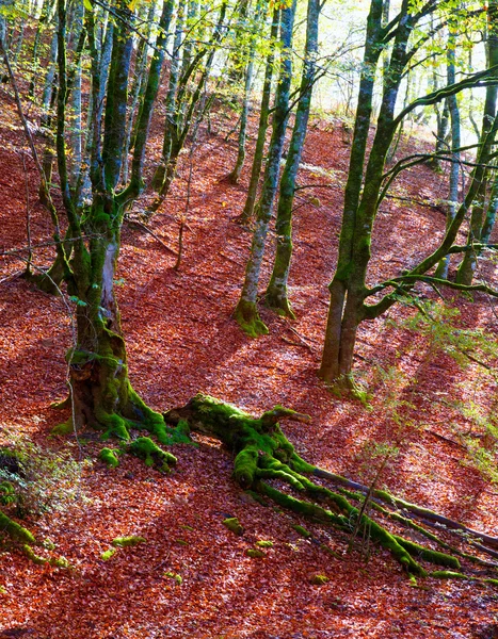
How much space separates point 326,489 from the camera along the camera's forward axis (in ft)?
25.4

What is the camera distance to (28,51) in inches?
826

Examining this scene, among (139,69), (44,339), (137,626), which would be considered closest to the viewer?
(137,626)

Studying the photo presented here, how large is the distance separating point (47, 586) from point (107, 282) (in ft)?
13.3

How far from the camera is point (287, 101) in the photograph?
1284cm

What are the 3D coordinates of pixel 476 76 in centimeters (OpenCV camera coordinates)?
(380, -408, 968)

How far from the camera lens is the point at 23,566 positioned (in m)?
4.73

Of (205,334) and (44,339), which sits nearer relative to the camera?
(44,339)

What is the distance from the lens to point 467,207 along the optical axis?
31.2 feet

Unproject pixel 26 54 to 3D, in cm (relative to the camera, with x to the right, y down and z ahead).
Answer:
(-827, -983, 2144)

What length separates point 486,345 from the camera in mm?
8523

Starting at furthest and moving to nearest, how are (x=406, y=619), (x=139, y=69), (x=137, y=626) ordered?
(x=139, y=69) → (x=406, y=619) → (x=137, y=626)

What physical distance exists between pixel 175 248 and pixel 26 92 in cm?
985

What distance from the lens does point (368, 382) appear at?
41.1 ft

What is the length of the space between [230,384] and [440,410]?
15.6 ft

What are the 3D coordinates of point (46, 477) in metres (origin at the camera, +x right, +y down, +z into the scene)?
(-1.84, 1.44, 5.26)

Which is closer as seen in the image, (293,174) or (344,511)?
(344,511)

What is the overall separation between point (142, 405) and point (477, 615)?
15.9 feet

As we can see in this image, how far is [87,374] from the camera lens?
25.0ft

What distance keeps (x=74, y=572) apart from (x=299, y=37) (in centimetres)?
2484

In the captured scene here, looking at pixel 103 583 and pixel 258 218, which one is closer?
pixel 103 583

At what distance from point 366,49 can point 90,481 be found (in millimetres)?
9130

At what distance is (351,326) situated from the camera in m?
11.9
